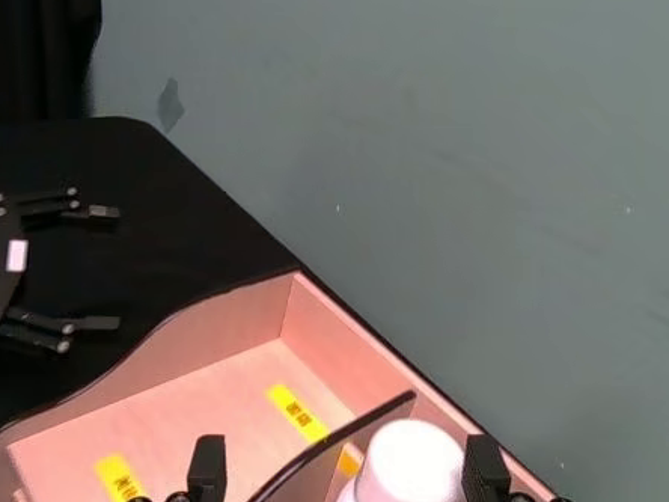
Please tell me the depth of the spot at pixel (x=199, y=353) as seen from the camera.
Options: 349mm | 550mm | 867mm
349mm
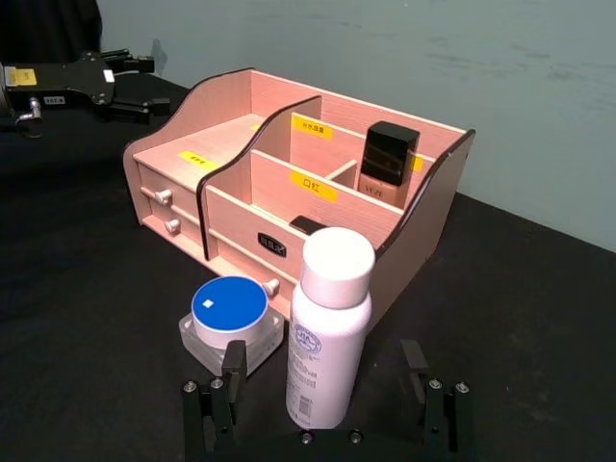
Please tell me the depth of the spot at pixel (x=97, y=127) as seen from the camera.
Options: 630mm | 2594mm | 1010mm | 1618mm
630mm
